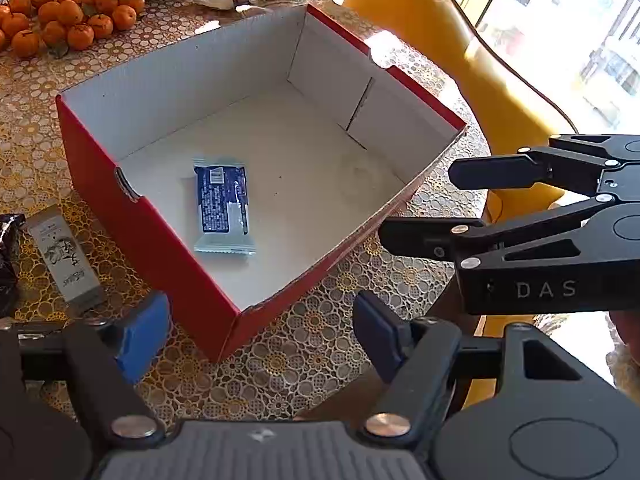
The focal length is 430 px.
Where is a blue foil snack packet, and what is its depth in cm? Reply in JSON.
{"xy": [222, 179], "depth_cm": 38.4}
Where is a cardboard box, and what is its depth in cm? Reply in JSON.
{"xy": [337, 137], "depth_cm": 46.7}
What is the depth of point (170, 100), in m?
0.385
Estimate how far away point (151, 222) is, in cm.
25.1
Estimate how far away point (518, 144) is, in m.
0.729
